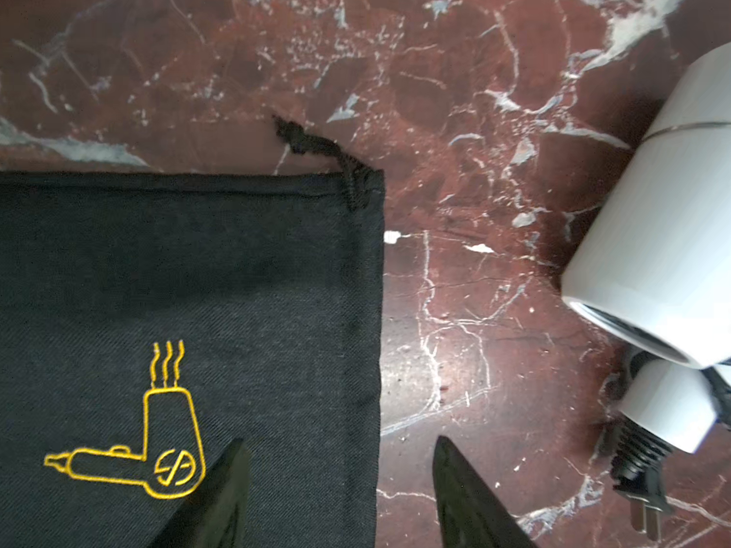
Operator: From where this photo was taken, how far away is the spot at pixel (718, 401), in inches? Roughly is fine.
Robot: Its depth is about 7in.
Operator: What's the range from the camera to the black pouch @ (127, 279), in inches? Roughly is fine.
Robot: I'd estimate 5in.
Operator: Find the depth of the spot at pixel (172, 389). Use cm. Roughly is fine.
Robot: Maybe 14cm.
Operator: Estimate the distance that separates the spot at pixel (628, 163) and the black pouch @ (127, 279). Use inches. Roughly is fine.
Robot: Roughly 10in.
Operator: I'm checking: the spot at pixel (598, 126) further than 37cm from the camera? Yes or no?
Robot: no
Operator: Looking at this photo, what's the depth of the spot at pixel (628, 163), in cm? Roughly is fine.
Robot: Approximately 19cm.
